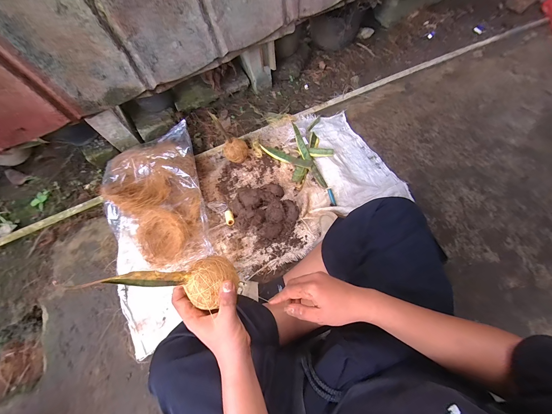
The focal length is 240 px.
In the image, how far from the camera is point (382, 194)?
757 millimetres

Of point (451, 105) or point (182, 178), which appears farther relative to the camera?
point (451, 105)

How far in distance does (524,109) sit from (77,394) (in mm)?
1729

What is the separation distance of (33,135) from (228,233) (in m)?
0.554

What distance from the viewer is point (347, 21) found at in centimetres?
80.2

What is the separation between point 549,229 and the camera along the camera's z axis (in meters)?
0.764

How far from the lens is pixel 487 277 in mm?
703

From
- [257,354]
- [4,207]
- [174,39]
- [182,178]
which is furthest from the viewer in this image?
[4,207]

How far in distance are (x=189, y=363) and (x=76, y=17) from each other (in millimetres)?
677

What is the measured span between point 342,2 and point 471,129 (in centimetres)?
63.2

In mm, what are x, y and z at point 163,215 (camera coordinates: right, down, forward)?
(-319, 23, 668)

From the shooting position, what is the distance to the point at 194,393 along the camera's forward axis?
408 millimetres

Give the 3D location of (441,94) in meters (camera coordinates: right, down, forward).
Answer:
(0.624, -0.424, 0.891)

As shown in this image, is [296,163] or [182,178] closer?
[182,178]

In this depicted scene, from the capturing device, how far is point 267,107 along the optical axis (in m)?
0.913

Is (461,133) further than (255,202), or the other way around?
(461,133)

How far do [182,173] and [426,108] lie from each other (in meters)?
0.908

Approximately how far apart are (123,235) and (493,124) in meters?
1.339

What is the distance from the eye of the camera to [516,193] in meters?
0.802

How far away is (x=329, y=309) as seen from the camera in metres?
0.363

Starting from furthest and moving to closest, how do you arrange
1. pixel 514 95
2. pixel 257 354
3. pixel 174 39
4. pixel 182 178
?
1. pixel 514 95
2. pixel 182 178
3. pixel 174 39
4. pixel 257 354

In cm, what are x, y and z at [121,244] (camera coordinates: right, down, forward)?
(-47.4, 11.3, 72.4)

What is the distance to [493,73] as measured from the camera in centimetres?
92.6
